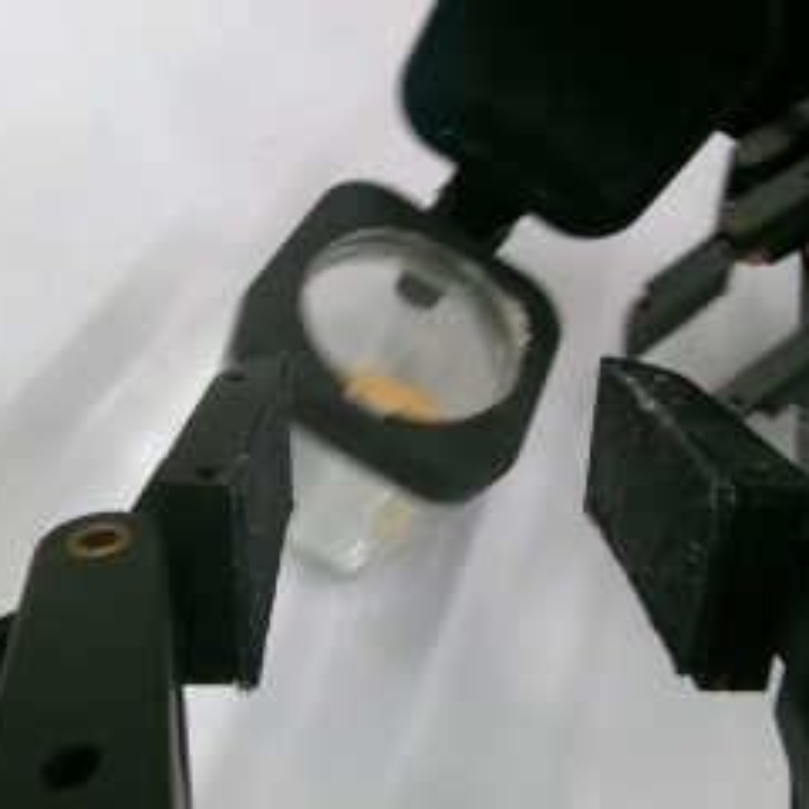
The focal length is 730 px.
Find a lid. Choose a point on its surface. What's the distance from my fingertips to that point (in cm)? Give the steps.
Where the fingertips would meet: pixel (436, 417), depth ≈ 11.2 cm
Lid: pixel (571, 92), depth ≈ 17.6 cm
Forward = object depth - fingertip depth = 17.6 - 11.2 = 6.4 cm
Right of the fingertips ≈ 3.9 cm
Down from the fingertips ≈ -7.7 cm
Total distance = sqrt(forward^2 + right^2 + down^2) = sqrt(6.4^2 + 3.9^2 + (-7.7)^2) = 10.7 cm
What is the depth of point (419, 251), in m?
0.196
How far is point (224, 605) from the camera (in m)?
0.076
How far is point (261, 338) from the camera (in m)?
0.164
